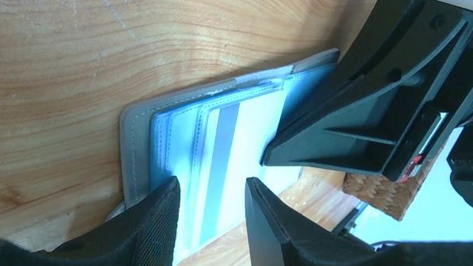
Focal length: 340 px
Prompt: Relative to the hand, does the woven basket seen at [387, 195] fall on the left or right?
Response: Right.

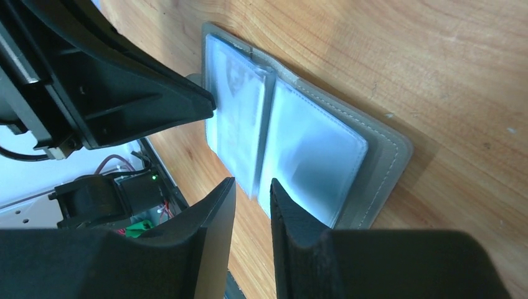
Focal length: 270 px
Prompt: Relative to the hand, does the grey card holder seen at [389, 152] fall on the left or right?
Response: Right.

